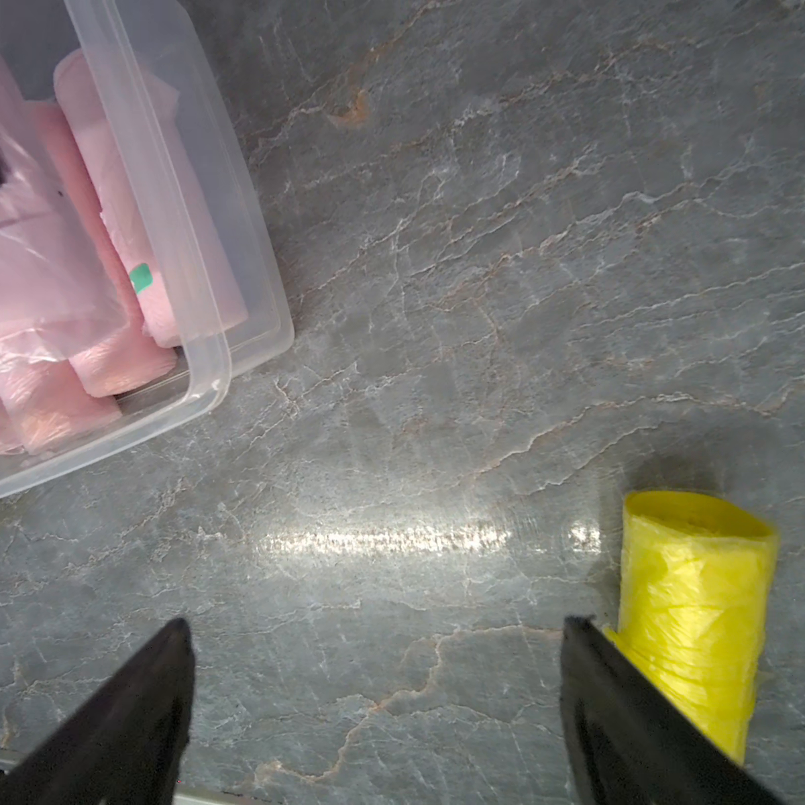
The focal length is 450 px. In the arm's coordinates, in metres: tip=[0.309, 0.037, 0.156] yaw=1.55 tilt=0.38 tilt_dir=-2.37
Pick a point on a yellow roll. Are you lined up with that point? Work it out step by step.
Yellow roll: at (693, 606)
Spot straight below the gripper: (451, 441)
Gap right in the image ~ 0.097 m
Gap up in the image ~ -0.037 m
Image right, in the arm's axes = (cos(yaw), sin(yaw)) = (cos(1.55), sin(1.55)) = (0.021, 1.000)
Image up, in the arm's axes = (-sin(yaw), cos(yaw)) = (-1.000, 0.021)
Move = gap right * image right + gap up * image up = 0.097 * (0.021, 1.000) + (-0.037) * (-1.000, 0.021) = (0.039, 0.096) m
Goal = tip + move = (0.309, 0.037) + (0.039, 0.096) = (0.348, 0.133) m
Distance to move = sqrt(0.039**2 + 0.096**2) = 0.104 m
Lined up (within 0.02 m)? 0.104 >= 0.02, so no
